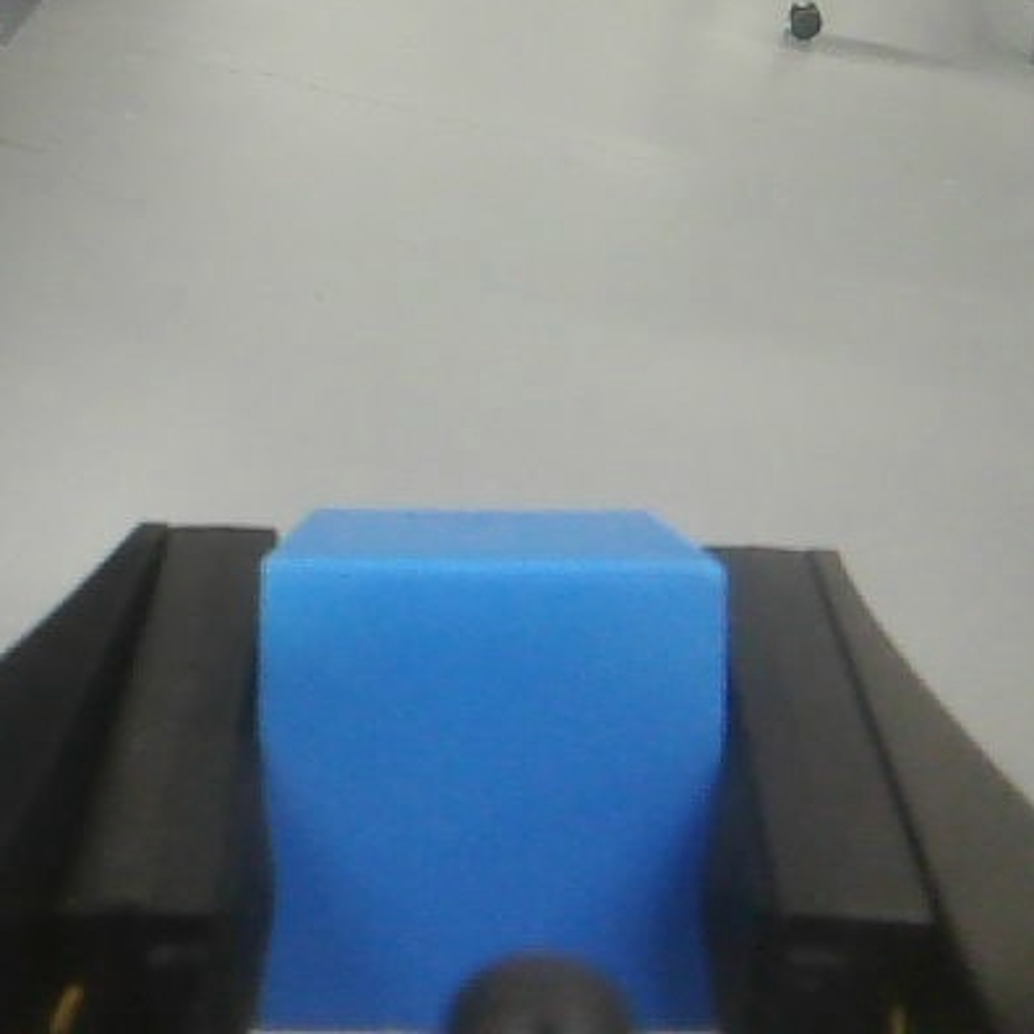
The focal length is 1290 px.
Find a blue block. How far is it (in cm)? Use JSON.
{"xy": [497, 763], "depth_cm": 10.1}
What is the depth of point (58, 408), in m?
1.370
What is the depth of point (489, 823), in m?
0.101
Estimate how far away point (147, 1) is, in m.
1.940
